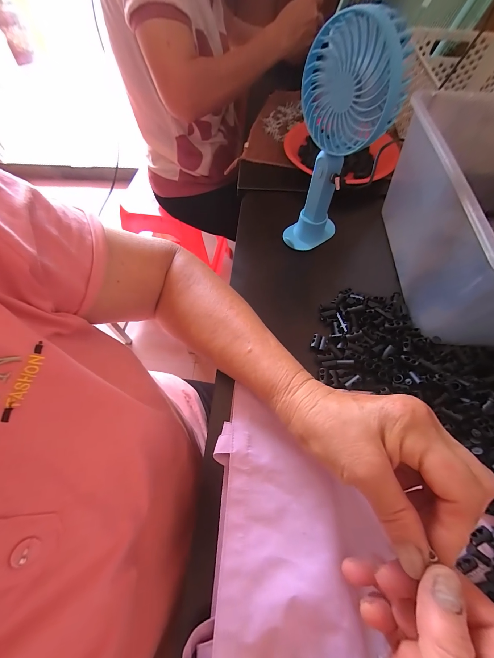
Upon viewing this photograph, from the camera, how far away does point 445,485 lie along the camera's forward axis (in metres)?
0.142

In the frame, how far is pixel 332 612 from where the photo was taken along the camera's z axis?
0.185 metres

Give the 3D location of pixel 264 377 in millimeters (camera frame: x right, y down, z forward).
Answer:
(15, 41, 216)

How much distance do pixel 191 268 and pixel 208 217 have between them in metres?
0.602

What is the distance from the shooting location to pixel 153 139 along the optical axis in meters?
0.650

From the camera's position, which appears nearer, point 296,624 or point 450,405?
point 296,624

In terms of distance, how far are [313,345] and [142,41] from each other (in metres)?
0.606

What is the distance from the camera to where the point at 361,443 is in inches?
6.25

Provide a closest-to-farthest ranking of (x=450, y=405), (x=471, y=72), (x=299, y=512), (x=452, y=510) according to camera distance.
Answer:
1. (x=452, y=510)
2. (x=299, y=512)
3. (x=450, y=405)
4. (x=471, y=72)

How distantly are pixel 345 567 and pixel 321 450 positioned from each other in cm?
8.9

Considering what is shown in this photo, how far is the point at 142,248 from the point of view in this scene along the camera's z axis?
25.7 cm

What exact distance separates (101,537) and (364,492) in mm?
174

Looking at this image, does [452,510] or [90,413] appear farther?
[90,413]

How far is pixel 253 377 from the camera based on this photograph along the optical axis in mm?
223

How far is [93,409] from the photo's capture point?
0.570ft

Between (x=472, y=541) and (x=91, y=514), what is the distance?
0.299 metres

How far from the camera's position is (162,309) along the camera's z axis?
294 mm

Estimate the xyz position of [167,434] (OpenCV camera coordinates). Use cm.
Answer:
(-7.5, 10.0, 24.4)

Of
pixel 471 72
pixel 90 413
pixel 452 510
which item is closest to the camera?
pixel 452 510

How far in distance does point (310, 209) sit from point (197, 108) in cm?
41.6

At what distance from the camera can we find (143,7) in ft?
1.394

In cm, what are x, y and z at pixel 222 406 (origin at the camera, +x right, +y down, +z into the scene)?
(-2.7, 8.6, 28.3)

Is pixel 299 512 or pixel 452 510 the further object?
pixel 299 512
